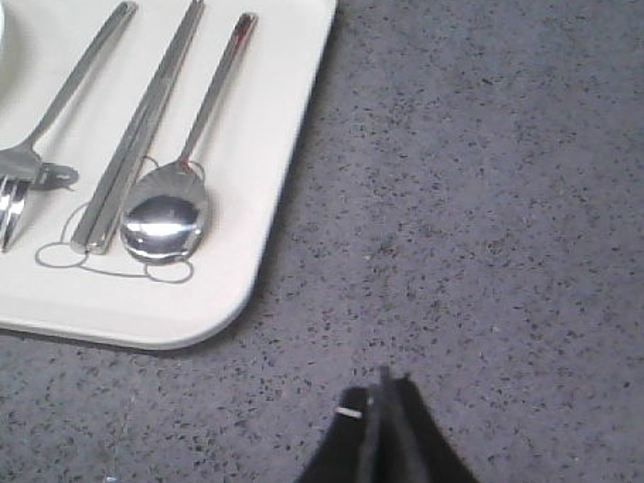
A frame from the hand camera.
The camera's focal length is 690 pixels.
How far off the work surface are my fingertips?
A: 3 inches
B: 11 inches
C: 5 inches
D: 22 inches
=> C: 5 inches
